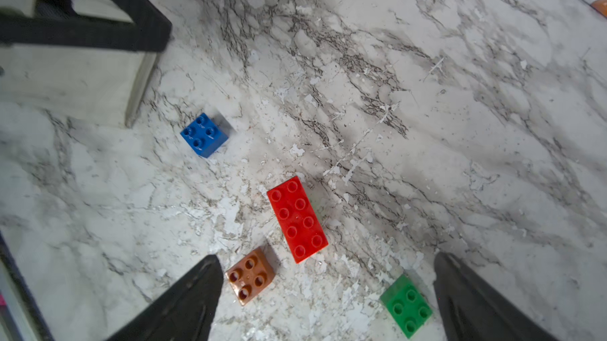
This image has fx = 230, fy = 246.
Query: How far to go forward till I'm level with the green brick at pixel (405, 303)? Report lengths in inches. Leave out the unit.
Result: 2.3
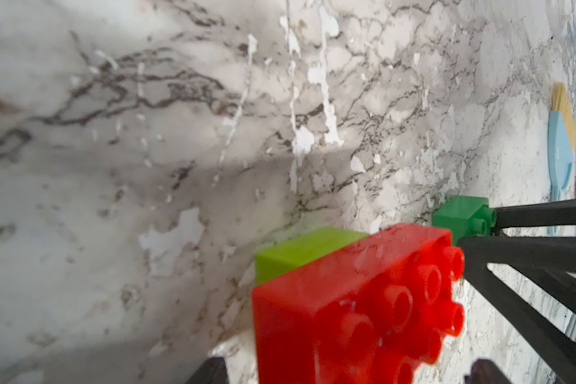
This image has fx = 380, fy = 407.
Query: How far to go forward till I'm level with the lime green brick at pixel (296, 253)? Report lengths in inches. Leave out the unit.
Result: 0.7
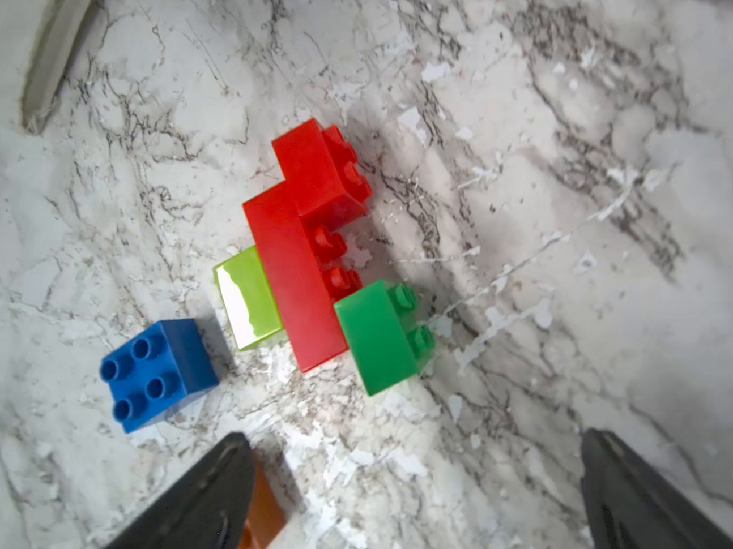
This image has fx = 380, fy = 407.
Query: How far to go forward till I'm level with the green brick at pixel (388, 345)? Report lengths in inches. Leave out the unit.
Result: 1.4
